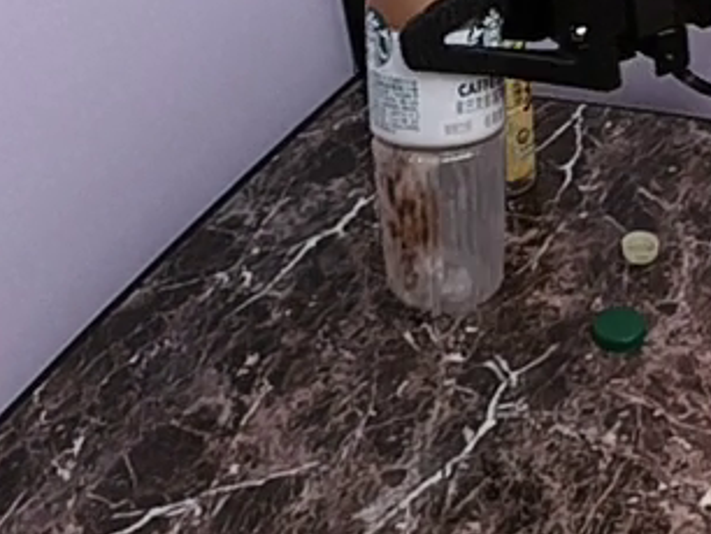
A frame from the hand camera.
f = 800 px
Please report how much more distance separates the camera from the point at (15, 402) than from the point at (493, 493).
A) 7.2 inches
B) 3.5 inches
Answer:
A)
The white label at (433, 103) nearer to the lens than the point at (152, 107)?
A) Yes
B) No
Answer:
A)
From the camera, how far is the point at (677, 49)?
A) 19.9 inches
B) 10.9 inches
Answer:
B)
